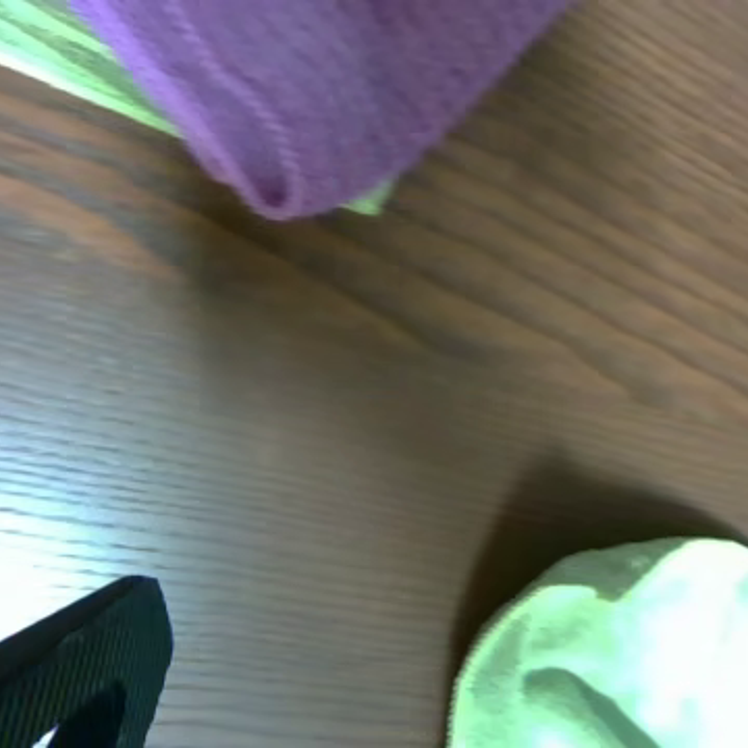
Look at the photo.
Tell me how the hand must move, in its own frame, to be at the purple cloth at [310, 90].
left: 3.3 centimeters, then up: 6.4 centimeters, then forward: 8.3 centimeters
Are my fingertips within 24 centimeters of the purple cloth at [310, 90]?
yes
